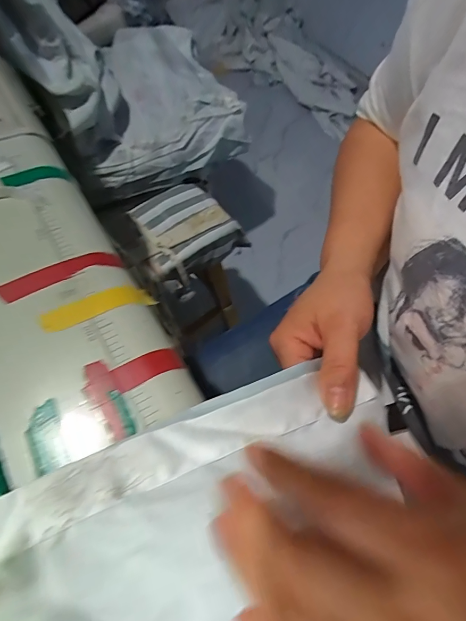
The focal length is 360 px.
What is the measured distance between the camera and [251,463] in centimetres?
15.6

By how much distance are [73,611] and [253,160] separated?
1.475 m

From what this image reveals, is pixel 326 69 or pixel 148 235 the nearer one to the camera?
pixel 148 235

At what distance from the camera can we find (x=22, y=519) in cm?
18.5

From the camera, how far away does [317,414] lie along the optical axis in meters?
0.223

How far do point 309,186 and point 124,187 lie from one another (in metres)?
0.811

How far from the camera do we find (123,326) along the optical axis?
0.250 metres

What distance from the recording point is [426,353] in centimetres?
23.8

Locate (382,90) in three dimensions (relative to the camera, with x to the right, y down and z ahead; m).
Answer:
(0.127, -0.186, 0.307)

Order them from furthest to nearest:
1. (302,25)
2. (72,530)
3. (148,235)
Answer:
(302,25)
(148,235)
(72,530)

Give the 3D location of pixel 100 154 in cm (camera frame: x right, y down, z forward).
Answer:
(-28.7, -33.9, 78.9)

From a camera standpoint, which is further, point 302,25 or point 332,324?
point 302,25

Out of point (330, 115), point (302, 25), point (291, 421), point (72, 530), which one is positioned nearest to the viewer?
point (72, 530)

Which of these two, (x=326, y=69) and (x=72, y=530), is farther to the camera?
(x=326, y=69)

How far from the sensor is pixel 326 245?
0.308 meters

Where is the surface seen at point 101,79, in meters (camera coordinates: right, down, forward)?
(-0.274, -0.481, 0.756)

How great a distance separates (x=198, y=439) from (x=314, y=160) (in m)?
1.522

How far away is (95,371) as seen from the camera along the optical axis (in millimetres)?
230

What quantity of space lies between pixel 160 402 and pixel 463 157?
220 millimetres

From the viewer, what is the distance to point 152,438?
0.208m

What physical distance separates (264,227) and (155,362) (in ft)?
3.593

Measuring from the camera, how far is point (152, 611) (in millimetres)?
172

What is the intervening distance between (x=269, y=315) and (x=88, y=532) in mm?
319
